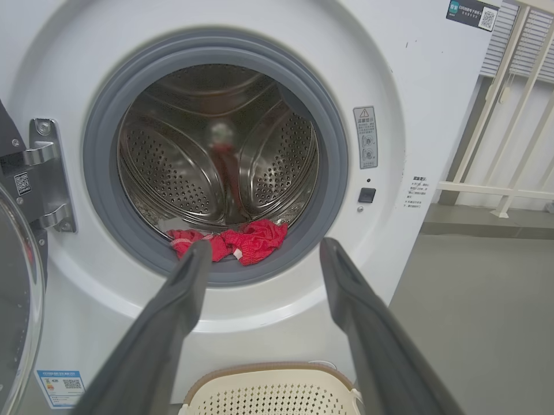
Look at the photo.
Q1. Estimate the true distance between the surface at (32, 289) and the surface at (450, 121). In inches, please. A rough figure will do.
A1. 18 in

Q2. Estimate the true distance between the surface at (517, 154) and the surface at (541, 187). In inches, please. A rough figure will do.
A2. 10 in

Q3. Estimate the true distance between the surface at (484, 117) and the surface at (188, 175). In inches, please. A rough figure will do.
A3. 49 in

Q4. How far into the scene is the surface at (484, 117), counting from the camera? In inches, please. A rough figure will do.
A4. 47 in

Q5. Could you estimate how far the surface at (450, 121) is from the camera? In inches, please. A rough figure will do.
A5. 14 in

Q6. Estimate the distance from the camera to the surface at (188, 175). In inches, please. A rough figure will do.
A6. 27 in

